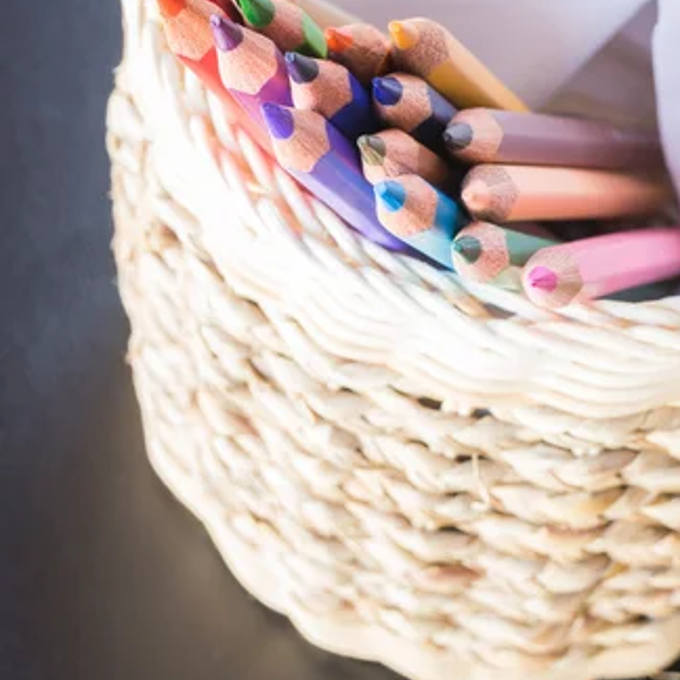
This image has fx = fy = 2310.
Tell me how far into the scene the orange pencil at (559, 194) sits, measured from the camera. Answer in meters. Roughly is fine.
The orange pencil at (559, 194) lies at roughly 0.31 m from the camera.
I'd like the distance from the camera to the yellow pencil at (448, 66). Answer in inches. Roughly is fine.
In camera coordinates, the yellow pencil at (448, 66) has a depth of 12 in.
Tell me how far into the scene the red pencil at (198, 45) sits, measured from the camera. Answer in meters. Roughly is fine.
The z-distance from the camera to the red pencil at (198, 45) is 0.28 m.
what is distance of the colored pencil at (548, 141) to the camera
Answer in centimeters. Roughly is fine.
From the lens, the colored pencil at (548, 141) is about 32 cm away.
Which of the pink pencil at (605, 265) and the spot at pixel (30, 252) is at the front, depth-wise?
Checking the pink pencil at (605, 265) against the spot at pixel (30, 252), the one with less depth is the pink pencil at (605, 265).
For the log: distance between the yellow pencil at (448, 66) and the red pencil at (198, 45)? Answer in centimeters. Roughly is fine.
The yellow pencil at (448, 66) and the red pencil at (198, 45) sit about 4 cm from each other.
